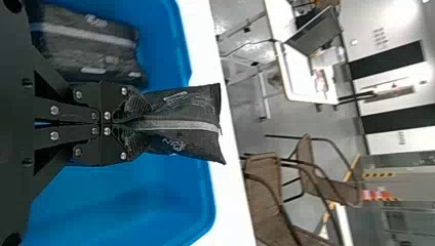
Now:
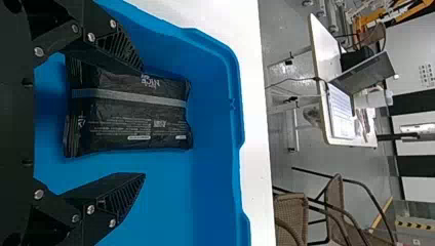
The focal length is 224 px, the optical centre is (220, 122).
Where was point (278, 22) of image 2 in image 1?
out of view
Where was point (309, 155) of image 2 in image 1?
[280, 122]
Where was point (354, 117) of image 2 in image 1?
[313, 76]
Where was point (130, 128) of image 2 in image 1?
[83, 61]
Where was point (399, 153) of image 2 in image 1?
[362, 113]
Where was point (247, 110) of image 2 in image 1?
[201, 60]
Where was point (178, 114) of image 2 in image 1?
[128, 53]
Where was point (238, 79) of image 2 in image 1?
[180, 19]
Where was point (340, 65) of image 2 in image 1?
[295, 28]
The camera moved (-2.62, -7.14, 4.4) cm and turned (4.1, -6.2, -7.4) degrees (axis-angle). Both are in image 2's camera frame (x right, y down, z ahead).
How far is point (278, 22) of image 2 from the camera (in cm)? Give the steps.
In image 1: out of view, so can't triangulate
Depth by eye ≈ 243.2 cm
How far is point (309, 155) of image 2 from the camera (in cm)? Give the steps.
In image 1: (280, 122)
Lens distortion: small
Corrected for the turn = (280, 122) rotated by (-4.1, 6.2, 7.4) degrees = (306, 148)
Shift in y = 148 - 155 = -7 px, too small to triangulate
Depth by eye ≈ 253.1 cm
